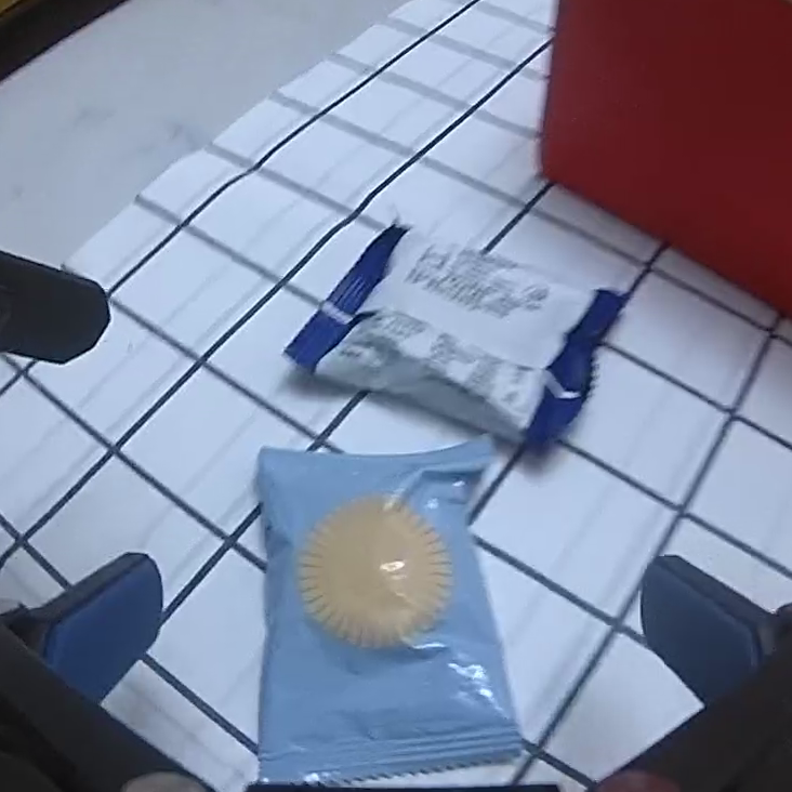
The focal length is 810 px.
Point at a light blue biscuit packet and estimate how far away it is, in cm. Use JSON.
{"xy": [382, 642], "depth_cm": 17.7}
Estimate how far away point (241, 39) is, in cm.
34.9
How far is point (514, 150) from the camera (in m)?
0.29
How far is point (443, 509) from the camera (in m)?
0.20
